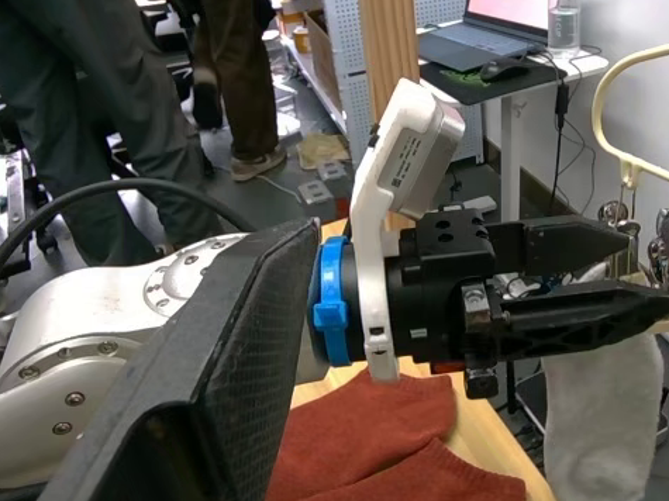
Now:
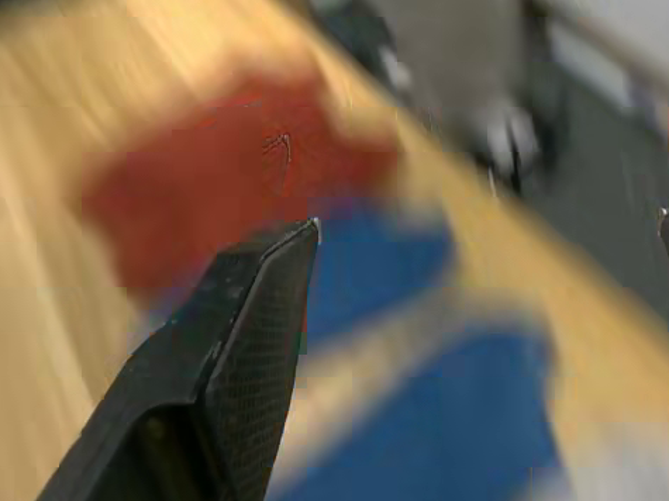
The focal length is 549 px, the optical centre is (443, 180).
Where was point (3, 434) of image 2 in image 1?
out of view
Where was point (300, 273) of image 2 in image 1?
on the gripper
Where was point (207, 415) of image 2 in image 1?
on the gripper
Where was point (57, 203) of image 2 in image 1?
hidden
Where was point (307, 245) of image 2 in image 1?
on the gripper
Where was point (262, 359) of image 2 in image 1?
on the gripper
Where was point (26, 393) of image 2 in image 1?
out of view
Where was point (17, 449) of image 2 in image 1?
out of view
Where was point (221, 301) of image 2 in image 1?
on the gripper
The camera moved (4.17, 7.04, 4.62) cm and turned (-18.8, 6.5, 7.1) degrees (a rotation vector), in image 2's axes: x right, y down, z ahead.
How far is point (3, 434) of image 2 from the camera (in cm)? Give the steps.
Same point in image 1: out of view, so can't triangulate
Depth: about 26.2 cm
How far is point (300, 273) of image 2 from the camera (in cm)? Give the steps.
Same point in image 1: it moves with the camera, so can't triangulate
Depth: about 9.3 cm
